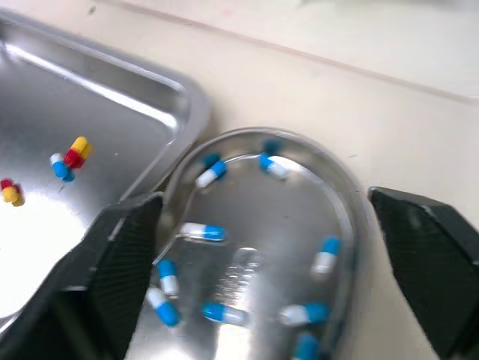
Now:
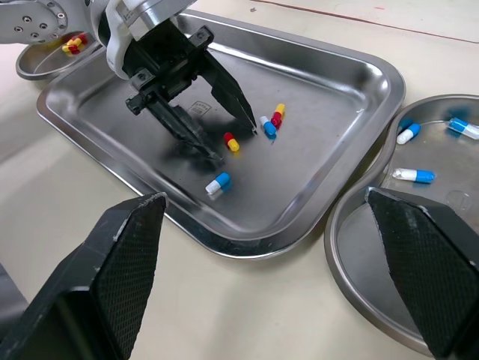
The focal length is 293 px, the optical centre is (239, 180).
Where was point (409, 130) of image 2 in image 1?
[212, 169]
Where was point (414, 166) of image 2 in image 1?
[209, 218]
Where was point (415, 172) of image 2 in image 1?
[204, 227]
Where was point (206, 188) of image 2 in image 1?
out of view
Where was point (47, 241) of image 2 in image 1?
out of view
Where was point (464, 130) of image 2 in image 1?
[271, 168]
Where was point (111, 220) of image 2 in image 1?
on the gripper
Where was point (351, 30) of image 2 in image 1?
[190, 38]
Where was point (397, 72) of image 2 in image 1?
[205, 94]
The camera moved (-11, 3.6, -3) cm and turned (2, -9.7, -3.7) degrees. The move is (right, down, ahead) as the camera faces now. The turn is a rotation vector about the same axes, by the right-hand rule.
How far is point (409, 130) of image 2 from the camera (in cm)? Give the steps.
Same point in image 1: (212, 169)
Lens distortion: small
Without the rotation = (212, 169) rotated by (-2, 9.7, 3.7) degrees = (262, 179)
Disparity in x = 262 - 409 = -147 px
Pixels from centre = 262 - 239 = 23 px
Depth = (focal length * move right - pixels from centre * move ahead) / disparity = (293 * (-11) - 23 * (-3)) / (-147) = (-3223 - (-69)) / (-147) = -3154 / (-147) = 21.5 cm
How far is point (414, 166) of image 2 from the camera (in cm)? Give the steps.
Same point in image 1: (209, 218)
Lens distortion: small
Without the rotation = (209, 218) rotated by (-2, 9.7, 3.7) degrees = (256, 228)
Disparity in x = 256 - 414 = -158 px
Pixels from centre = 256 - 239 = 17 px
Depth = (focal length * move right - pixels from centre * move ahead) / disparity = (293 * (-11) - 17 * (-3)) / (-158) = (-3223 - (-51)) / (-158) = -3172 / (-158) = 20.1 cm
